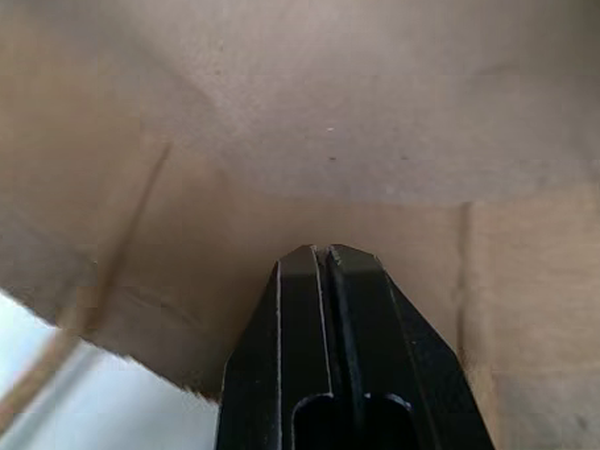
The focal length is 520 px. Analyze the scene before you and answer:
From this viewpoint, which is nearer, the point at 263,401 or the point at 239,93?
the point at 263,401

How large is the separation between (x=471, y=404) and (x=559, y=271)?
0.055 metres

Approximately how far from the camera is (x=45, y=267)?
0.090 m

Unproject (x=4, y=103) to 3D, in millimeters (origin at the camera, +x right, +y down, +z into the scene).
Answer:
(-64, -26, 107)

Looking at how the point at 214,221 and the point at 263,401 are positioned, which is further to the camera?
the point at 214,221

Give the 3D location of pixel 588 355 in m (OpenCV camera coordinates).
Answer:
(0.051, 0.023, 0.096)

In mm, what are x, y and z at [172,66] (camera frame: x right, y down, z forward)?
(-32, -40, 129)

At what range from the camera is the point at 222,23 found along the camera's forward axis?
0.454 feet

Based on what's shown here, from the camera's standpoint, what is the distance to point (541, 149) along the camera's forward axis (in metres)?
0.125

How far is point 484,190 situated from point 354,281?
5.5 centimetres

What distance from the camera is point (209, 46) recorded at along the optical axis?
0.134 metres

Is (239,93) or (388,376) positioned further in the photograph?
(239,93)

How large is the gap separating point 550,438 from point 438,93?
0.269ft

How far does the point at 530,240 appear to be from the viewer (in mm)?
111

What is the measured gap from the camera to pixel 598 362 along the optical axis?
95mm

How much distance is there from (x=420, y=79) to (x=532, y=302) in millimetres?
62

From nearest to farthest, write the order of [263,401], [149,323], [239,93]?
[263,401]
[149,323]
[239,93]

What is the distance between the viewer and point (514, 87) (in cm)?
13.5

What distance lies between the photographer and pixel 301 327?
0.231 ft

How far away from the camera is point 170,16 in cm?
13.7

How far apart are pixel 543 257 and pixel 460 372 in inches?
2.02

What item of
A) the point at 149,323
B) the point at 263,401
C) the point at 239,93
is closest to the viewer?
the point at 263,401

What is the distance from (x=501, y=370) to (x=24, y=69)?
118 mm
